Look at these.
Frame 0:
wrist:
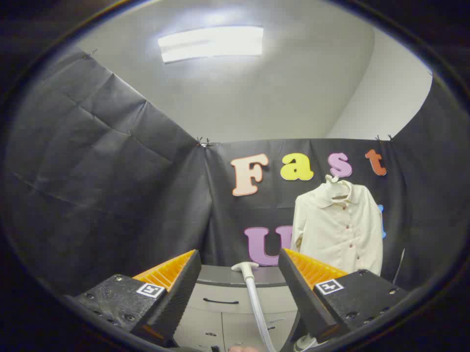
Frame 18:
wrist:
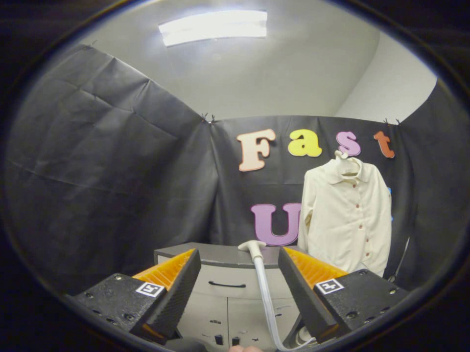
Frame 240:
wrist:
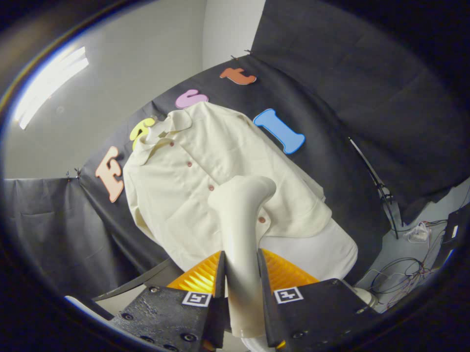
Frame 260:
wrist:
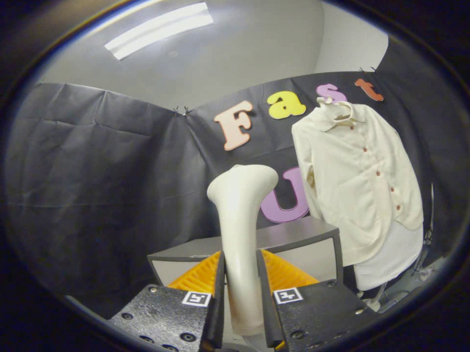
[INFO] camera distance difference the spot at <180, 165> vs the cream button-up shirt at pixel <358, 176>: 0.44 metres.
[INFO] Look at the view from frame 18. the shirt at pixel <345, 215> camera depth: 0.49 metres.
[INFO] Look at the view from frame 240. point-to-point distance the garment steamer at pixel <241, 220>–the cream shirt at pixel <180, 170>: 0.31 metres.
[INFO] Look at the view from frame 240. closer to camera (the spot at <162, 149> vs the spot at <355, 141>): The spot at <162, 149>.
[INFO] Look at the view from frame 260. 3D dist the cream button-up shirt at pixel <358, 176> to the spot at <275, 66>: 2.12 metres.
